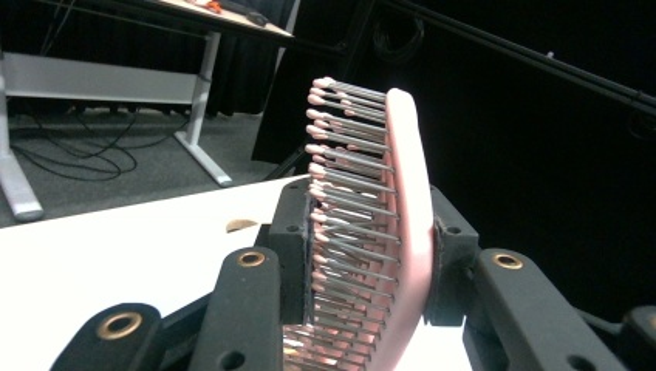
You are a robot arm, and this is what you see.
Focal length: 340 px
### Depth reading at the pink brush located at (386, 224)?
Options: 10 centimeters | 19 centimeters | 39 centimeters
10 centimeters

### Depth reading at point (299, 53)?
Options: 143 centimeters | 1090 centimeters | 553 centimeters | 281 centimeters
143 centimeters

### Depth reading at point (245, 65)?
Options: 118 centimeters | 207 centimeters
207 centimeters

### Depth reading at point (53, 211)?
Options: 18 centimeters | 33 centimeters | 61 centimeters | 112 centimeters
112 centimeters

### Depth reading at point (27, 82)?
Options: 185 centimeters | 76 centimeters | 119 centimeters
119 centimeters

